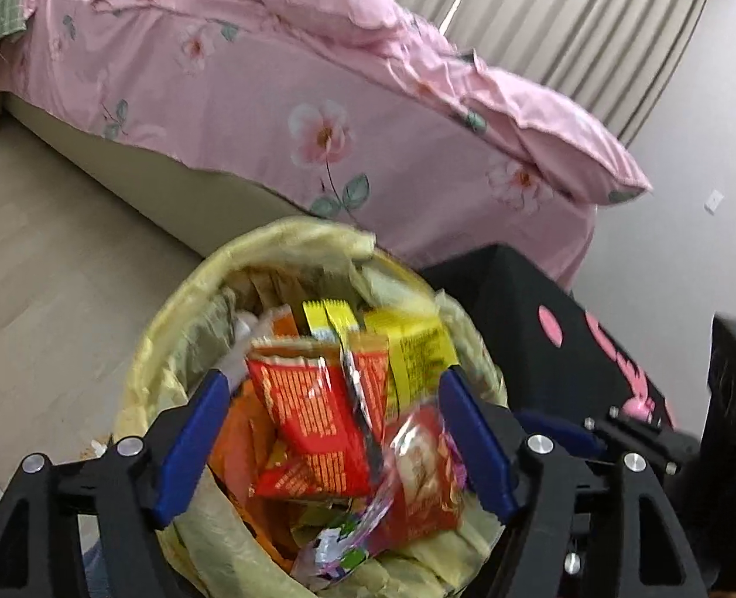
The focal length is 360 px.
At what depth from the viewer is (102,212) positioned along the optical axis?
746 millimetres

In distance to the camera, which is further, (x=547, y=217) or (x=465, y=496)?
(x=547, y=217)

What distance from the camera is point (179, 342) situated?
0.507ft

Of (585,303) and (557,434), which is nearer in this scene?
(557,434)

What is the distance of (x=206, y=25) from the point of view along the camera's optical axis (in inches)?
17.76

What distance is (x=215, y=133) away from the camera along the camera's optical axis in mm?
571

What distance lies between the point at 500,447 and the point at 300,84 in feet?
1.87

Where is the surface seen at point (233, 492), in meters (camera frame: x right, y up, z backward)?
(-0.056, -0.085, -0.132)

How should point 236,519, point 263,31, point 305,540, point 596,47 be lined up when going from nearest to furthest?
point 236,519
point 305,540
point 263,31
point 596,47

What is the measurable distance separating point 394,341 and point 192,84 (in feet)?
2.05

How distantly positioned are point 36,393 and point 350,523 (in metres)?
0.68

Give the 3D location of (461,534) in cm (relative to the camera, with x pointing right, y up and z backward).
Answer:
(5.7, -13.3, -16.9)

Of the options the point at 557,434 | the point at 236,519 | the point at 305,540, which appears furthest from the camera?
the point at 557,434

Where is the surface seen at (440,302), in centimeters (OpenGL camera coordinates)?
(5.3, -0.3, -26.0)

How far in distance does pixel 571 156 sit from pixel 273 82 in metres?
0.48

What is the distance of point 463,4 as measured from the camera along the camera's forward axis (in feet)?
5.14

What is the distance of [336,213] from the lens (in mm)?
604

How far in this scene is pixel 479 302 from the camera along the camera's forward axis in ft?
1.23

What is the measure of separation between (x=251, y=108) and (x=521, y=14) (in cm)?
201.3

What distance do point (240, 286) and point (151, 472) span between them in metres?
0.14

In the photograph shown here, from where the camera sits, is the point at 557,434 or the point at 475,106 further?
the point at 475,106

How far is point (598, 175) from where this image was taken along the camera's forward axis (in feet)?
1.40

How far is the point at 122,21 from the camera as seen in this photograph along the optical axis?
45.4 centimetres
